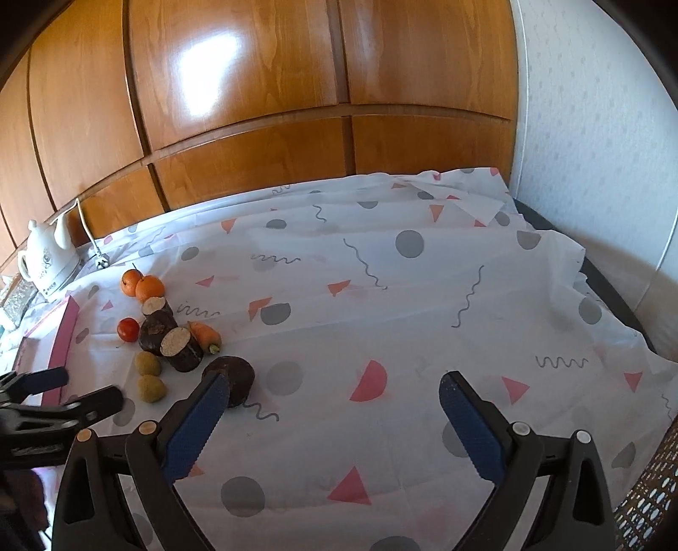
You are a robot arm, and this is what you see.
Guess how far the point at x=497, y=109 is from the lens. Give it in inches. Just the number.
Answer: 13.9
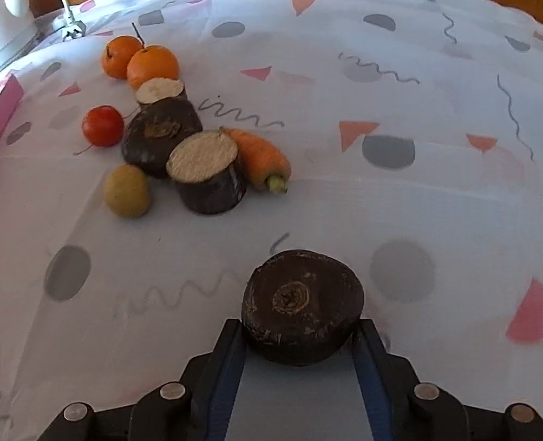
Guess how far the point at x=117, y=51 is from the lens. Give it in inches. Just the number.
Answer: 9.1
